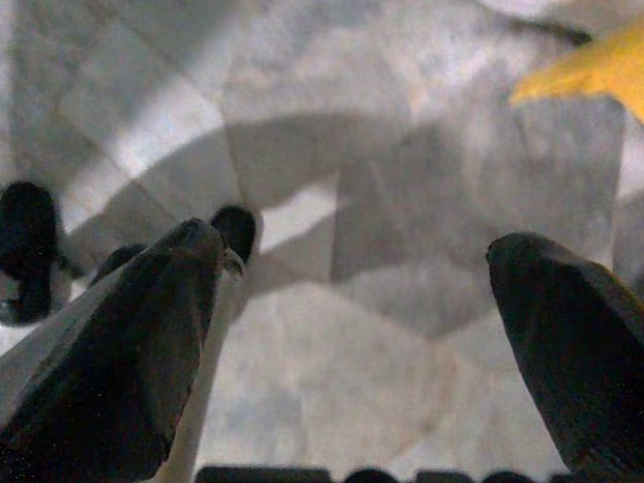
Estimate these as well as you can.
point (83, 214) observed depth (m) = 0.59
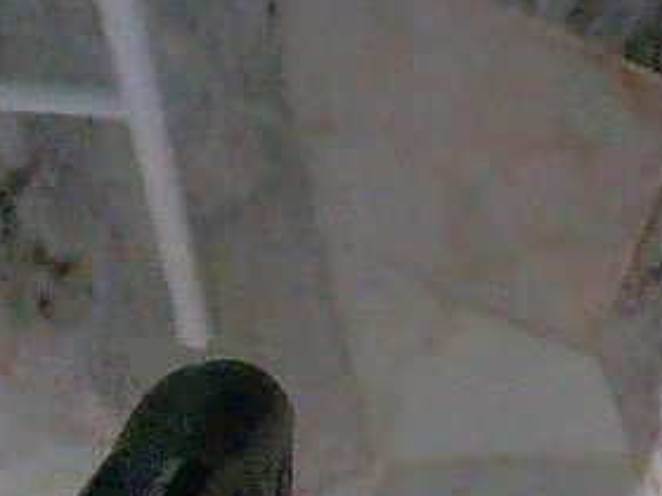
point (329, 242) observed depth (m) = 0.67
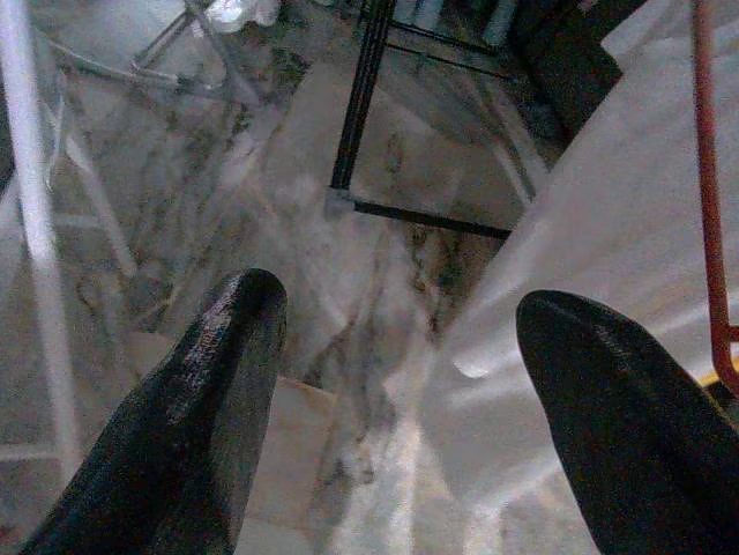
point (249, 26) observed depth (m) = 1.18
